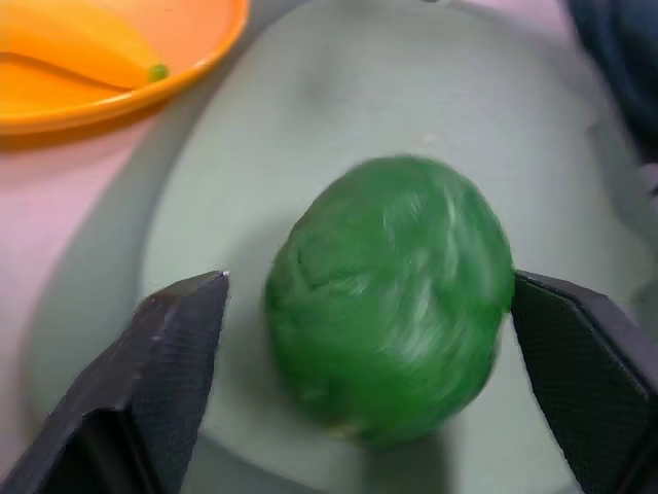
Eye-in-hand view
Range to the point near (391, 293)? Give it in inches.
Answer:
The depth is 2.9 inches.
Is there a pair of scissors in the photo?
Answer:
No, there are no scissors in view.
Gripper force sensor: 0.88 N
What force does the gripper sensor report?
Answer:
0.88 N
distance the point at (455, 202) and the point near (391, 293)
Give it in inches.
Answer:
About 1.1 inches, straight-line.
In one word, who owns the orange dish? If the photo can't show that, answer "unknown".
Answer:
Unknown
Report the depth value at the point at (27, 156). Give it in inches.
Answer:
6.1 inches.
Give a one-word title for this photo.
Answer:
Gripping
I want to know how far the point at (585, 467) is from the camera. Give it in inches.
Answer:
2.7 inches.
